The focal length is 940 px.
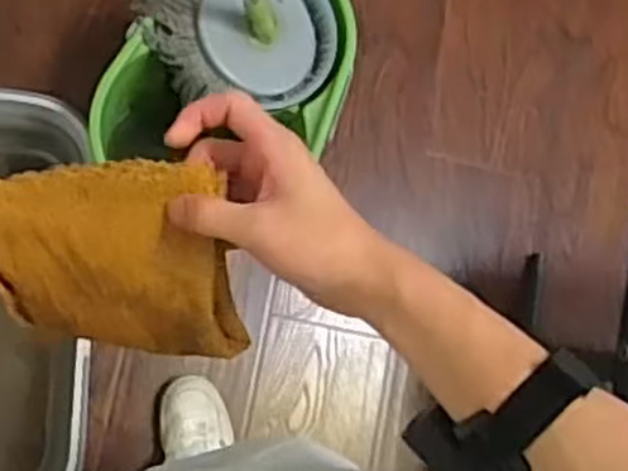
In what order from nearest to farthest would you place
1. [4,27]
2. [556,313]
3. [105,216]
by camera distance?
[105,216] → [4,27] → [556,313]

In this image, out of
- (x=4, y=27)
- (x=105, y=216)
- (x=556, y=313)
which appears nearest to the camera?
(x=105, y=216)

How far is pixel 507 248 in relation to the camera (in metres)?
1.528

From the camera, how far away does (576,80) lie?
161.2cm

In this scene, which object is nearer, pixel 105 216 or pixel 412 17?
pixel 105 216

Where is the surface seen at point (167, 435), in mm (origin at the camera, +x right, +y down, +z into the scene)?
(-205, 278, 1300)

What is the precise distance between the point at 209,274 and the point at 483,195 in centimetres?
109.0

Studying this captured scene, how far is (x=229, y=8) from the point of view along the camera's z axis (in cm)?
116.0

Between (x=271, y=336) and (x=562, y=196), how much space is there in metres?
0.538

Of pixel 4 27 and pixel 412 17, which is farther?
pixel 412 17

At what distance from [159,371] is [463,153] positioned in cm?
59.6

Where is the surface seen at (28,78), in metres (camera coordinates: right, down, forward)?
(-0.435, -0.239, 1.411)

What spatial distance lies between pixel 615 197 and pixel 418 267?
4.010 feet

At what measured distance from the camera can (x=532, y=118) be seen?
1.564 metres

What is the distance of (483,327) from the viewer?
1.446ft

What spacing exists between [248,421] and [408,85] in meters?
0.591

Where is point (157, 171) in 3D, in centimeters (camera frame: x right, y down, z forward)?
(-7.9, -3.2, 46.9)

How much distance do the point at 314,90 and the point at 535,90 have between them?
523mm

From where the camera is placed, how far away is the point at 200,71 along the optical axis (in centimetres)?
114.7

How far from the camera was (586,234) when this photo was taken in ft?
5.137

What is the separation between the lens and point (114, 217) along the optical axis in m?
0.475

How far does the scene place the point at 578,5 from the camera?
163.0cm
